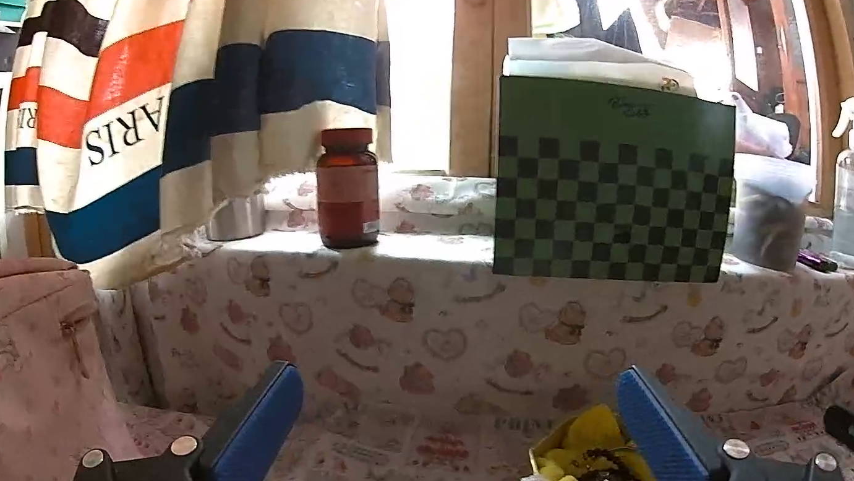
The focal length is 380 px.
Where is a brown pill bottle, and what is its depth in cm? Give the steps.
Pixel: (347, 165)
Endpoints: (317, 189), (378, 187)
Span in pixels = sqrt((378 - 317)**2 + (189 - 187)**2) = 61 px
Real span ~ 5.3 cm
Depth = focal length * real span / span in pixels = 380 * 5.3 / 61 = 33.0 cm
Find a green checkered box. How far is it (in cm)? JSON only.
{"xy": [615, 182], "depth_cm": 22.9}
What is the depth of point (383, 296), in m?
0.296
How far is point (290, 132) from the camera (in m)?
0.263
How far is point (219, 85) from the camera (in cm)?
21.1
